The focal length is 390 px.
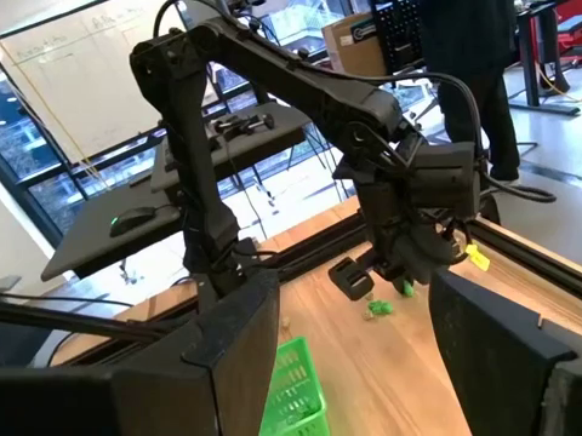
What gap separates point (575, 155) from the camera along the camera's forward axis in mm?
2237

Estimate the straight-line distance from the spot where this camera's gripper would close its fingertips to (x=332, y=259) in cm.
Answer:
57.9

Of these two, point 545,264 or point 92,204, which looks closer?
point 545,264

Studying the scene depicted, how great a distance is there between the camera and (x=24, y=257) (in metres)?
3.201

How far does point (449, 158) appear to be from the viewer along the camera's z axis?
37.8 cm

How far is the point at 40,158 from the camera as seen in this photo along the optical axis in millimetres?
3225

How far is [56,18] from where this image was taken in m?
2.672

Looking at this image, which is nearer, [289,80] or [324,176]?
[289,80]

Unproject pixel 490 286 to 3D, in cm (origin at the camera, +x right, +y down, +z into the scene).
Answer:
(25.5, 8.8, 48.2)

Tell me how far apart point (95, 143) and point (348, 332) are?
2.936 meters

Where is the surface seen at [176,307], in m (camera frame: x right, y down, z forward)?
(-0.200, 0.157, 0.710)

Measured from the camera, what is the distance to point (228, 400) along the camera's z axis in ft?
0.220

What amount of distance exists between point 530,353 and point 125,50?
3242mm

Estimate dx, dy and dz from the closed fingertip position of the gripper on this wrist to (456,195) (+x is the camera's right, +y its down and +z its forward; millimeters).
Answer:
(143, -41, 266)

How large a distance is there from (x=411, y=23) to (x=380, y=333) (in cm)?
210.9

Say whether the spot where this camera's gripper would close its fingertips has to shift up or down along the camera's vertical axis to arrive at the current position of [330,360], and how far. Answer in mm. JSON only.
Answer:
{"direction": "down", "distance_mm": 159}

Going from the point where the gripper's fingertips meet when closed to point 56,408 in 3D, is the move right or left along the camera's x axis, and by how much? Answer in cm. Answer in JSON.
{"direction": "left", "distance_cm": 4.1}

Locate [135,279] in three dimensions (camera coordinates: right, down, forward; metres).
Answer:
(-1.124, 0.445, 2.951)

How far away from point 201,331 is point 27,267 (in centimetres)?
376.6

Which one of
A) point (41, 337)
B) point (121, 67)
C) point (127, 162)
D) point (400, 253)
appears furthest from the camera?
point (127, 162)

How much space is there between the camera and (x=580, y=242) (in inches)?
64.88

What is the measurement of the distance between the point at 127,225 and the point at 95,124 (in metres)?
2.229

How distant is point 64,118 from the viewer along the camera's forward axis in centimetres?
284.0

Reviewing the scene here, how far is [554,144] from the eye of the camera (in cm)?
243.6

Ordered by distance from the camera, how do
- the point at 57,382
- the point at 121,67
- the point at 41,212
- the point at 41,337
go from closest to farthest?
the point at 57,382 < the point at 41,337 < the point at 121,67 < the point at 41,212

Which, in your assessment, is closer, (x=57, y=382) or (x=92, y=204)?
(x=57, y=382)

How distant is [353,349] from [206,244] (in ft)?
0.858
